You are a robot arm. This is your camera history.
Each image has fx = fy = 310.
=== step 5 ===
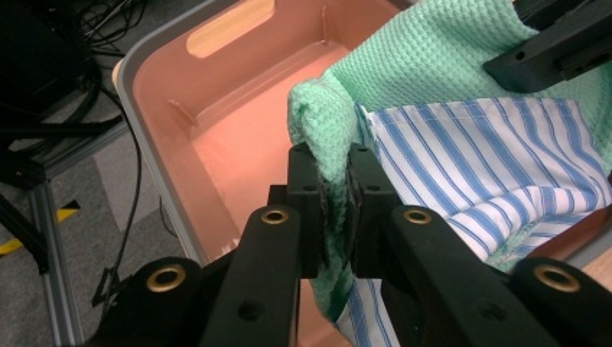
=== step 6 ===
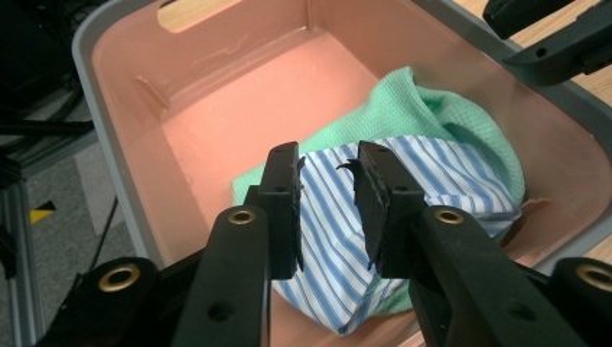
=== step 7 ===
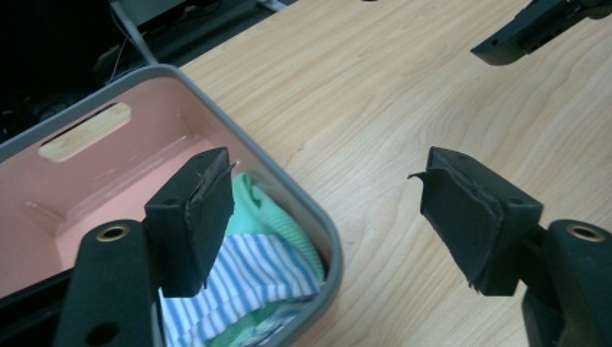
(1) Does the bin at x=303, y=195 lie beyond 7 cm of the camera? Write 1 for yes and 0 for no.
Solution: 1
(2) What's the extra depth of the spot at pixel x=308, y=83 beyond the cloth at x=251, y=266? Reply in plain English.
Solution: In this image, the spot at pixel x=308, y=83 is behind the cloth at x=251, y=266 by roughly 16.6 cm.
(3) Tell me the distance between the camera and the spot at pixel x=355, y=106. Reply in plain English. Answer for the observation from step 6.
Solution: From the lens, the spot at pixel x=355, y=106 is about 25.0 cm away.
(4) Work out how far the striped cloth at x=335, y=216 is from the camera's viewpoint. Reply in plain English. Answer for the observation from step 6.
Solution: The camera sees the striped cloth at x=335, y=216 at a depth of 18.4 cm.
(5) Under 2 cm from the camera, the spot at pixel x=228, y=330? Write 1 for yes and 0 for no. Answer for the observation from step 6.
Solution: 0
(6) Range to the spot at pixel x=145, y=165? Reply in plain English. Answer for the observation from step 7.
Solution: In camera coordinates, the spot at pixel x=145, y=165 has a depth of 33.0 cm.
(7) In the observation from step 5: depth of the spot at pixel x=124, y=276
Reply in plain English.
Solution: The distance from the camera to the spot at pixel x=124, y=276 comes out to 92.3 cm.
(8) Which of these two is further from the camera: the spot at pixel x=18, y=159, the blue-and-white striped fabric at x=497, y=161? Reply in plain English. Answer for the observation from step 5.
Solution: Comparing how far the spot at pixel x=18, y=159 and the blue-and-white striped fabric at x=497, y=161 are from the camera, the farther is the spot at pixel x=18, y=159.
